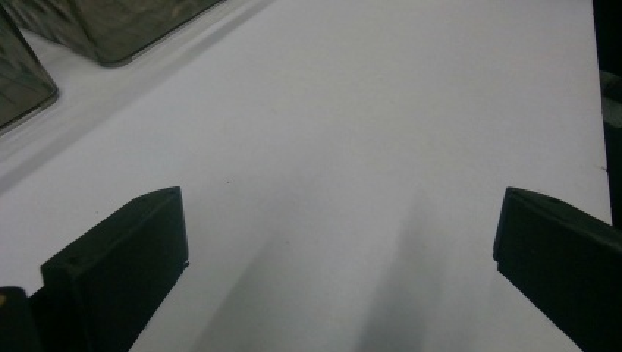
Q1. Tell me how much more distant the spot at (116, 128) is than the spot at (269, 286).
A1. 0.041 metres.

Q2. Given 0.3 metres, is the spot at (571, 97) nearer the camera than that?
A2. Yep.

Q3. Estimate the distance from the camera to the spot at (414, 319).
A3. 0.115 metres.

